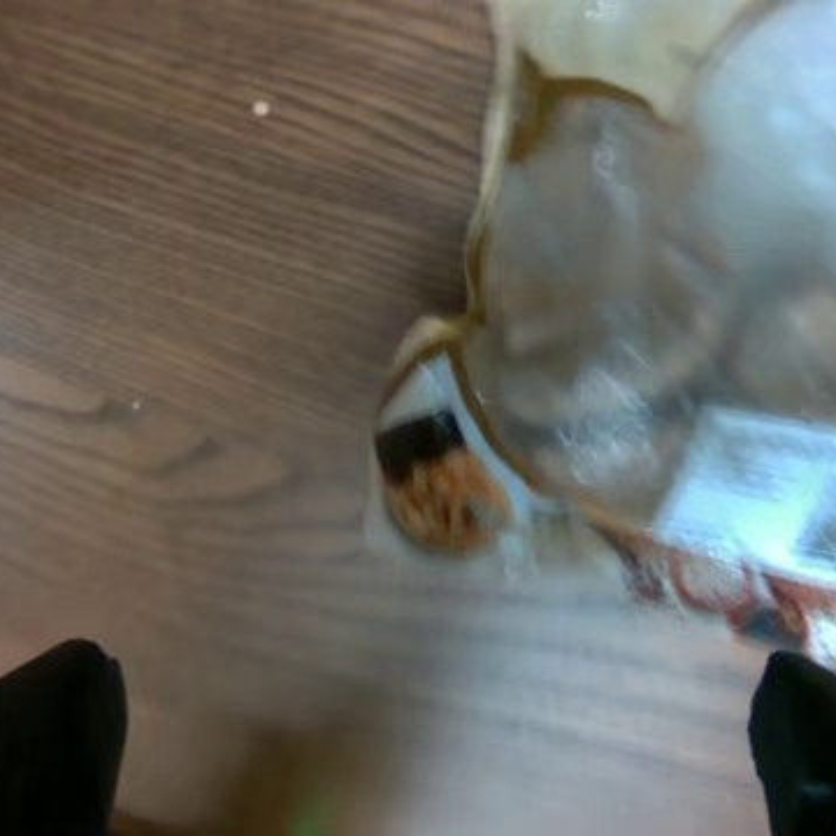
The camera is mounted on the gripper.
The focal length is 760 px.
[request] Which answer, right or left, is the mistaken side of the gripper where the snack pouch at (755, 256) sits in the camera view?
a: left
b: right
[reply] a
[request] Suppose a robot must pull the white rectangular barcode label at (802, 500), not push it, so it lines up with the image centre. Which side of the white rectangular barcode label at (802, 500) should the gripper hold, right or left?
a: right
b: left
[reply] b
